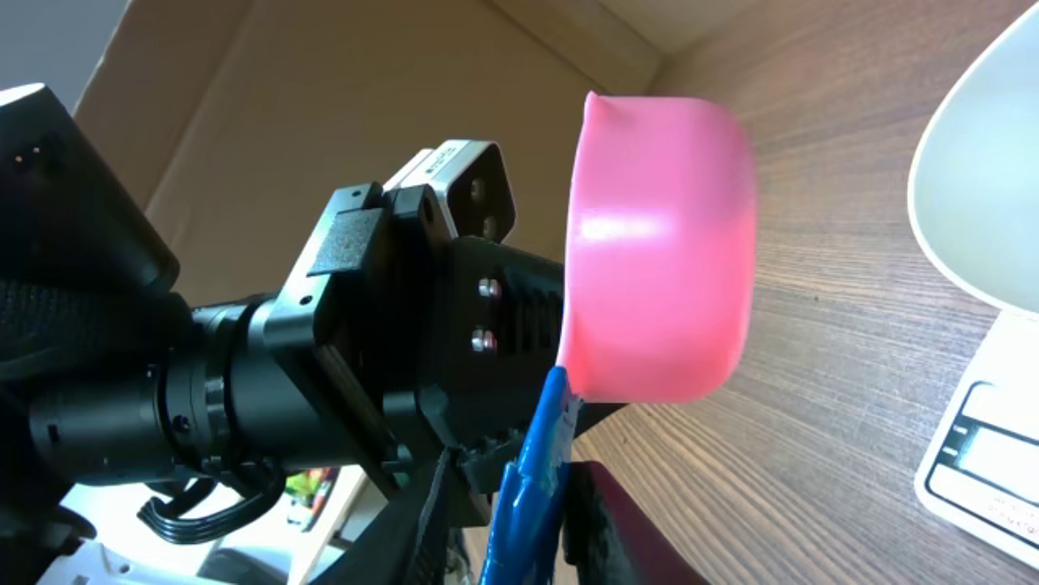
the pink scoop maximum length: 6.6 cm
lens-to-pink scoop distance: 10.0 cm
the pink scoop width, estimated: 3.6 cm
